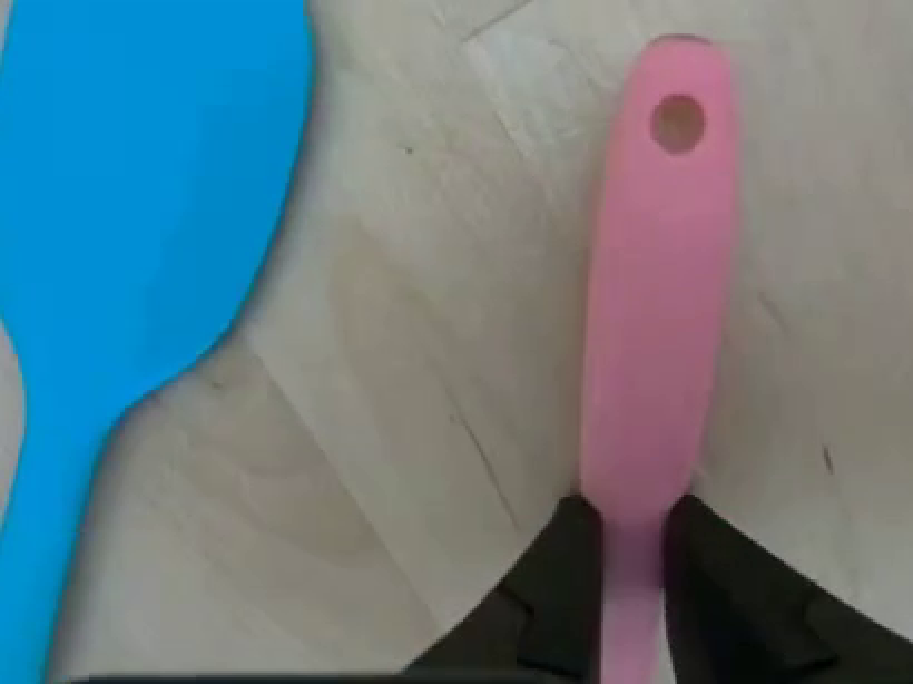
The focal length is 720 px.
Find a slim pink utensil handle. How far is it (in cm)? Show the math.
Pixel: (669, 219)
Edges: (583, 410), (702, 427)
Apparent size = √((702 − 583)² + (427 − 410)²) = 120 px
Real size ≈ 1.4 cm
Depth = focal length × real size ÷ apparent size = 720 × 1.4 ÷ 120 = 8.4 cm
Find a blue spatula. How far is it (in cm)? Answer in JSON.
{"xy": [154, 85], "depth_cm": 7.8}
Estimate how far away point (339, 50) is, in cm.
7.2
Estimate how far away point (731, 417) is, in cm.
8.7
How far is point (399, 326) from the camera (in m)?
0.081
